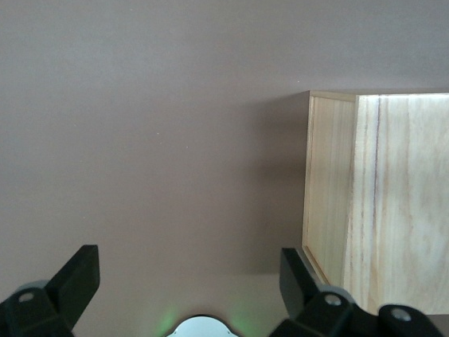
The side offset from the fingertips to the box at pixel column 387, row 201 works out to two hundred sixty-six millimetres right.
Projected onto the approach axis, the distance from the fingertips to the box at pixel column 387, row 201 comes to two hundred seventy-five millimetres.
